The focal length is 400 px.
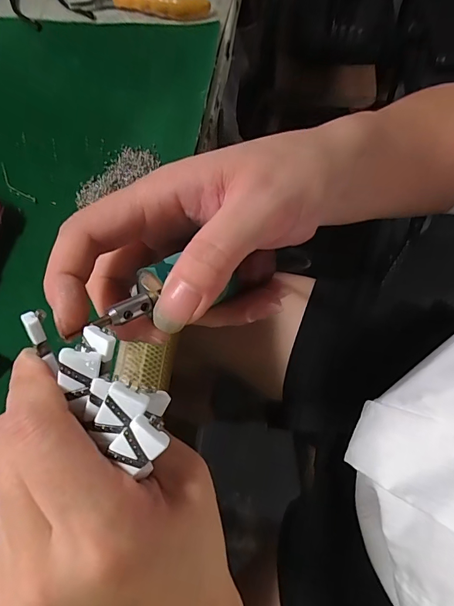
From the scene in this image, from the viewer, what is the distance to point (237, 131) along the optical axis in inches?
34.24

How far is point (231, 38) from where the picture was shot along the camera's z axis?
1.361 ft

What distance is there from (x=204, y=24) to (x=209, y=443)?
0.858 m

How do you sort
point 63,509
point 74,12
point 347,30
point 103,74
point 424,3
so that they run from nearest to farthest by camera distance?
point 63,509 < point 103,74 < point 74,12 < point 347,30 < point 424,3

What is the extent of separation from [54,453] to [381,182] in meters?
0.216

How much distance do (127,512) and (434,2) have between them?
1.408m

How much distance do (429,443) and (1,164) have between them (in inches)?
14.83

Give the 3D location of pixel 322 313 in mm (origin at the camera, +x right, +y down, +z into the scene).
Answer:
(107, 13, 459)

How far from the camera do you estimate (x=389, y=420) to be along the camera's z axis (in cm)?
24.2

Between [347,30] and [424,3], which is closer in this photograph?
[347,30]

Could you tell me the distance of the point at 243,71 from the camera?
2.789ft

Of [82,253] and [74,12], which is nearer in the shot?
[82,253]

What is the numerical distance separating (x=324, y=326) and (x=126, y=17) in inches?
15.13

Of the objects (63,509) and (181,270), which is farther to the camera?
(181,270)

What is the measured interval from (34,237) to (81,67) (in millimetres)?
188

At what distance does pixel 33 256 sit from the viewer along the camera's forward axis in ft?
1.002

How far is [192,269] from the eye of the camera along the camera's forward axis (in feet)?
0.489

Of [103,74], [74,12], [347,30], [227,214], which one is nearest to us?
[227,214]

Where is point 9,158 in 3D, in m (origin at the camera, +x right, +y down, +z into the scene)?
(-0.186, -0.122, 0.341)

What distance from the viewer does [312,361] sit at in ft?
1.534

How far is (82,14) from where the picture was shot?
0.420 m

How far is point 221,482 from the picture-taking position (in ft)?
3.111

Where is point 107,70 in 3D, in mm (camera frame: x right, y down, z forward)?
(-113, -216, 381)
